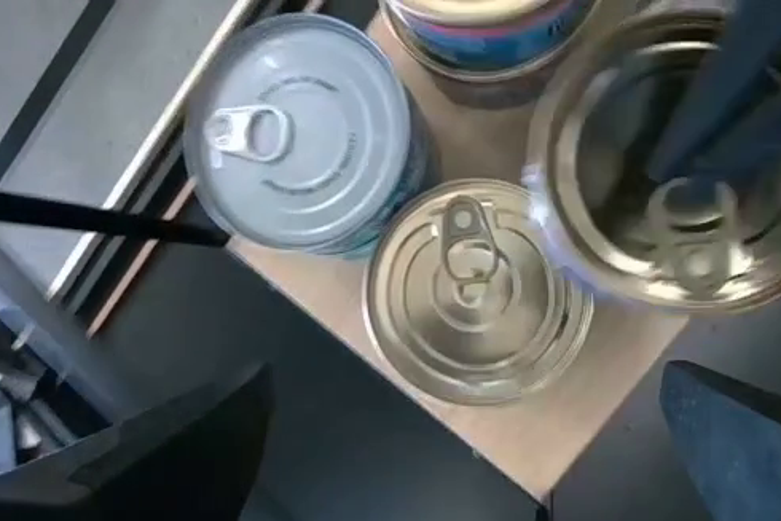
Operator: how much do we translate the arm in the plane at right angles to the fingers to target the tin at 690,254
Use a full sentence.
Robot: The planar move that aligns the end effector with the tin at 690,254 is 5.5 cm right and 2.1 cm up.
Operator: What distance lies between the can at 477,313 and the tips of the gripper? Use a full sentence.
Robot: The can at 477,313 is located 8.0 cm from the end effector's fingertips.
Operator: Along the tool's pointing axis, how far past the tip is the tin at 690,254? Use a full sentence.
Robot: Along the tool axis, the tin at 690,254 sits beyond the tool tip by 2.4 cm.
